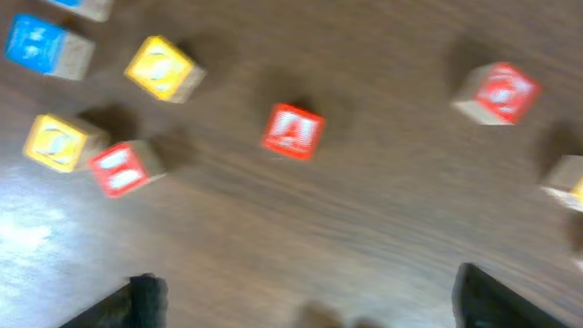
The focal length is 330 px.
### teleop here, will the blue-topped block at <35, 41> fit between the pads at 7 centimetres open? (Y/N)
Y

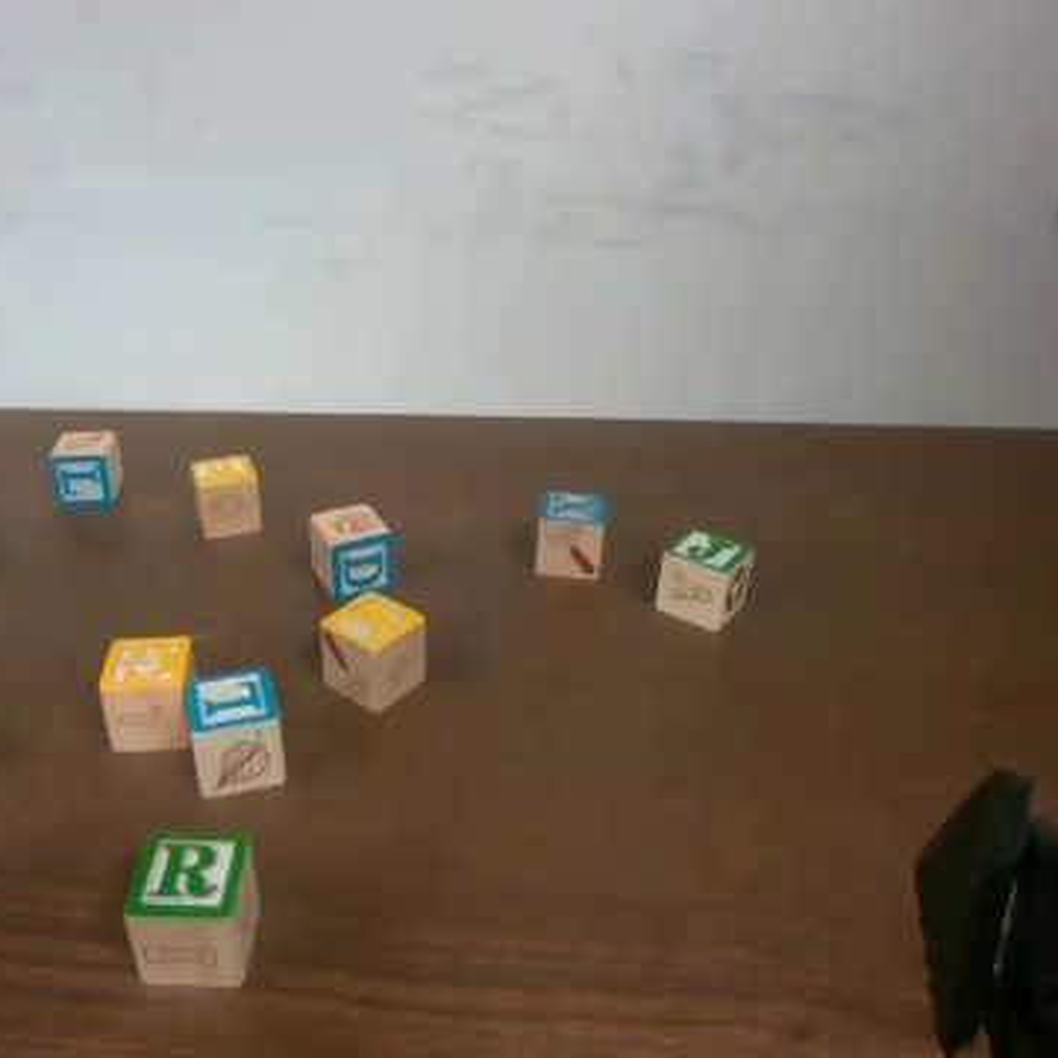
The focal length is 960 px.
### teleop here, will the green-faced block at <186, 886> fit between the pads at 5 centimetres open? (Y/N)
Y

